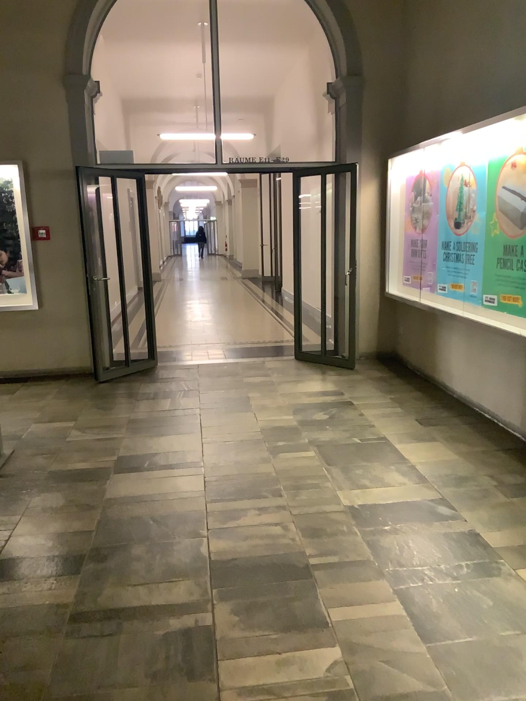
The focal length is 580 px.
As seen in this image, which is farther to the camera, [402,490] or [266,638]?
[402,490]

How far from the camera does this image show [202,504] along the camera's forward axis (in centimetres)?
327

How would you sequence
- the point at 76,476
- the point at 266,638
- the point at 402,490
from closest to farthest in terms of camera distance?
the point at 266,638 < the point at 402,490 < the point at 76,476

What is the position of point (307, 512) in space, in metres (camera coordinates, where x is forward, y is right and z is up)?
(3.15, 0.24, -0.91)

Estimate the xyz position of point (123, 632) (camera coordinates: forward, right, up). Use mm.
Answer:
(2238, -532, -1113)

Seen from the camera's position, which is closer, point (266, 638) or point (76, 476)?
point (266, 638)

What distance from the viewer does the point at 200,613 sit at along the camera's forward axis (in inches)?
92.0

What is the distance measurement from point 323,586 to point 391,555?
0.41m

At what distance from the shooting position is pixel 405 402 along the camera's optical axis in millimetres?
4961

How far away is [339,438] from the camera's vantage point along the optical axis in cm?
423

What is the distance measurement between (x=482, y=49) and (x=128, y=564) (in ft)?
13.8

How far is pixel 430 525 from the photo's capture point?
9.73ft

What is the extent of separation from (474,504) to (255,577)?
1.35 meters

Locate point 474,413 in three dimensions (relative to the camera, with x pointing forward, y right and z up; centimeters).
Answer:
(463, 169, -56)

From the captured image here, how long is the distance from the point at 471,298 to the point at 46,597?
363 centimetres

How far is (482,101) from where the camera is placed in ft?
14.1

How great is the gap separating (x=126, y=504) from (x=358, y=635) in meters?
1.58

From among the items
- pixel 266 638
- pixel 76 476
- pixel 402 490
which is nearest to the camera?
pixel 266 638

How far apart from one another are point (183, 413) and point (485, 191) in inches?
115

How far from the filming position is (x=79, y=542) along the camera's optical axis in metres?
2.89

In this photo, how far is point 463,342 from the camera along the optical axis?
15.8 ft

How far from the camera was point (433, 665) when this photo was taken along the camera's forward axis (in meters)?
2.04
